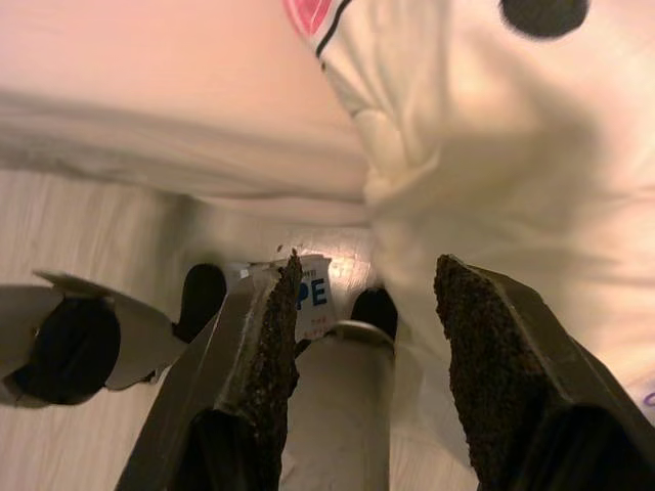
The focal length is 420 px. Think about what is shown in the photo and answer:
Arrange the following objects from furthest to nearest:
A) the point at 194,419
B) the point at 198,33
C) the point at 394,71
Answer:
1. the point at 198,33
2. the point at 394,71
3. the point at 194,419

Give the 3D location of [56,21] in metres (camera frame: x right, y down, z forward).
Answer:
(-0.146, -0.120, 0.224)

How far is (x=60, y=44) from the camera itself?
0.738ft

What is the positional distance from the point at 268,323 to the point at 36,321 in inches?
12.58

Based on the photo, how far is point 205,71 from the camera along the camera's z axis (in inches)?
8.39

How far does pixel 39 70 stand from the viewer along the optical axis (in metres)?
0.23

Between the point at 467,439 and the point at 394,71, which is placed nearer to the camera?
the point at 467,439

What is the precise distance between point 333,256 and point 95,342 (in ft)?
1.21

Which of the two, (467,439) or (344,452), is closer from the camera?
(467,439)

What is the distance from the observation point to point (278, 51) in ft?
0.67

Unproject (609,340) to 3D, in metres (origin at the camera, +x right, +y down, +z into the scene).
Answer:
(0.079, 0.027, 0.115)

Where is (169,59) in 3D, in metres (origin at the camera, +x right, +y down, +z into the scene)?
(-0.082, -0.096, 0.216)

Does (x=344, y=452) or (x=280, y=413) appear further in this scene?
(x=344, y=452)

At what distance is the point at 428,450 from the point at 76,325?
530mm

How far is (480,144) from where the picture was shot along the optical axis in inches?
4.79

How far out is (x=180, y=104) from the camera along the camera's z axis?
219 mm

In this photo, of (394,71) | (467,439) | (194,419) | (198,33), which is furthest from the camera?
(198,33)

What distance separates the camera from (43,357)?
12.28 inches

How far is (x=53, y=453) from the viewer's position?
72.0cm

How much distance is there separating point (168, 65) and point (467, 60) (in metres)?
0.17

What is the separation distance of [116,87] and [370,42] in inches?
6.17

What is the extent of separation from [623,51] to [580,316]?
0.07 meters

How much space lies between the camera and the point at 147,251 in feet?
2.27
